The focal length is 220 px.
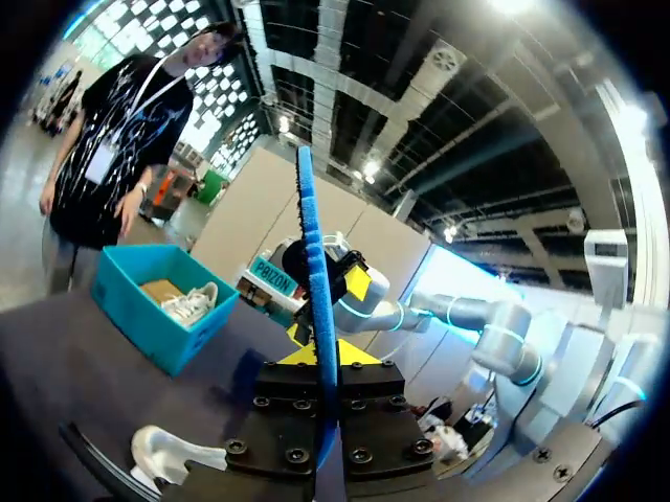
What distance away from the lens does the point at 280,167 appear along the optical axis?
242.9 centimetres

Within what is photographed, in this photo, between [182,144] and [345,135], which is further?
[345,135]

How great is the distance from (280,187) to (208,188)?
5497mm

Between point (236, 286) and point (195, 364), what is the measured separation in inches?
56.14

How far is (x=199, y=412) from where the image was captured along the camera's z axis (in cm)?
29.5

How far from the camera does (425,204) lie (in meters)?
7.461

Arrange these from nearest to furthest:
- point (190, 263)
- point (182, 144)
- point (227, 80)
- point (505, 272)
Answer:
1. point (190, 263)
2. point (182, 144)
3. point (227, 80)
4. point (505, 272)

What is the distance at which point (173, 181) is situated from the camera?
9.470 ft

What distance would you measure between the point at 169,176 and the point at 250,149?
216.17 inches

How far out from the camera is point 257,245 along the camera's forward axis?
7.848 ft

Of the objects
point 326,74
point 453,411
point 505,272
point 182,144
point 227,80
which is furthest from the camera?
point 505,272

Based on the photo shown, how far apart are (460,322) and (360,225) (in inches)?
73.12

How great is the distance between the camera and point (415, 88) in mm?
3327

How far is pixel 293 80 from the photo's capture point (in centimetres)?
517.7

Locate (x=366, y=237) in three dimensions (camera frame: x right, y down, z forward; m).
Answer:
(0.353, -0.191, 2.281)

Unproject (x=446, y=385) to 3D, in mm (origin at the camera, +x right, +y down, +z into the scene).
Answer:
(1448, 1649, 2202)

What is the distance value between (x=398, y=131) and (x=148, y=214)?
19.371 ft

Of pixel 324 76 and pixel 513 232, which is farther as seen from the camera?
pixel 513 232

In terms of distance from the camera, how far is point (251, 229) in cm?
240.4

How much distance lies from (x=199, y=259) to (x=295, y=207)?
1.385 m

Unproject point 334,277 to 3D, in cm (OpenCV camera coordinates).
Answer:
(0.2, 3.1, 32.3)

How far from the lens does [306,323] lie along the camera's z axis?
12.10 inches

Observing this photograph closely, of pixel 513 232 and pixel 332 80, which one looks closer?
pixel 332 80
